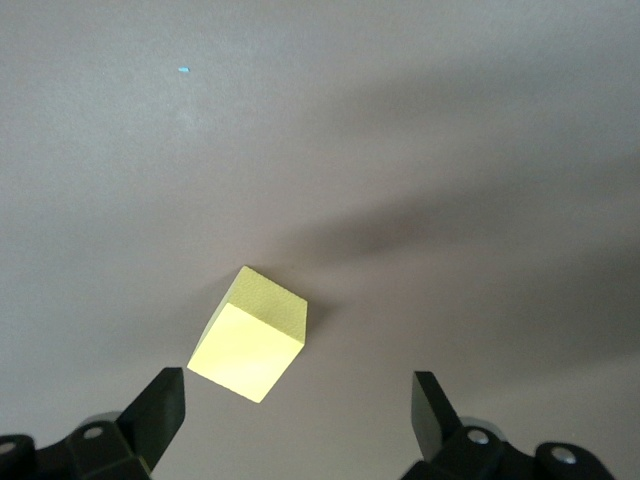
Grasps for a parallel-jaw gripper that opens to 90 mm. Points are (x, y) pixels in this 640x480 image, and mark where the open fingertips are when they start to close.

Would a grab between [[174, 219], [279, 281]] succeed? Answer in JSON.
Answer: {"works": false, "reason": "slips"}

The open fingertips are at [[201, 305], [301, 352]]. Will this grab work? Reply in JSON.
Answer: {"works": true}

